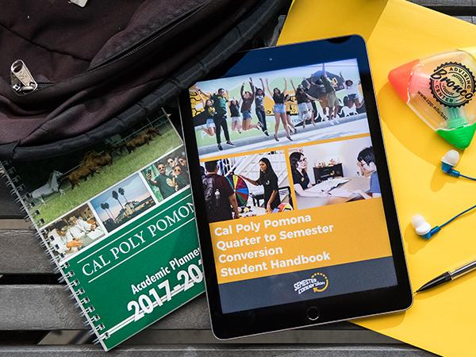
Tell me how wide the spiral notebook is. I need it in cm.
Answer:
I'd put it at 13.5 centimeters.
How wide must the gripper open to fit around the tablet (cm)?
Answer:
Around 19.2 centimeters, I'd say.
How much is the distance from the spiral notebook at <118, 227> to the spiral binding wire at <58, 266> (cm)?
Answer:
That's roughly 6.2 centimeters.
